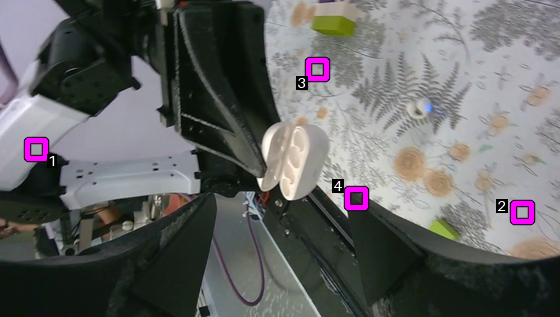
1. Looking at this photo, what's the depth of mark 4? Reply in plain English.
13.4 cm, roughly.
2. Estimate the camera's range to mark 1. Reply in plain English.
I'd say 32.1 cm.
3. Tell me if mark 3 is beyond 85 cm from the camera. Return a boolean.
false
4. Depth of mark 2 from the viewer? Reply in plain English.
24.8 cm.
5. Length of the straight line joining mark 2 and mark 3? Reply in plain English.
Just about 34.3 cm.
